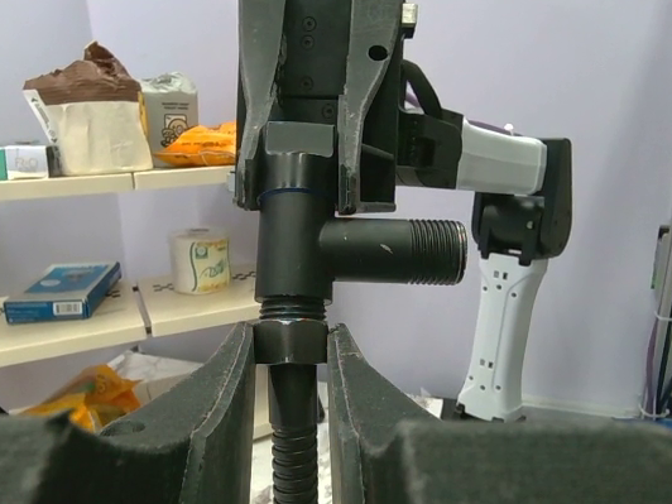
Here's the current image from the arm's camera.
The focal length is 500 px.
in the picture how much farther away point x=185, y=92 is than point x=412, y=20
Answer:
About 51.3cm.
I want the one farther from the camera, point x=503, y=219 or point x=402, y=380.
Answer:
Point x=402, y=380.
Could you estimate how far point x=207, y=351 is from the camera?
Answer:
About 105.3cm.
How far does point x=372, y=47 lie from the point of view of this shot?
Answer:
About 20.3cm.
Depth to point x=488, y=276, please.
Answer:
About 56.9cm.
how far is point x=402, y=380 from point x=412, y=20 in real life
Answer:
About 83.6cm.
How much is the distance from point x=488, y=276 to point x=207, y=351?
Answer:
About 68.8cm.
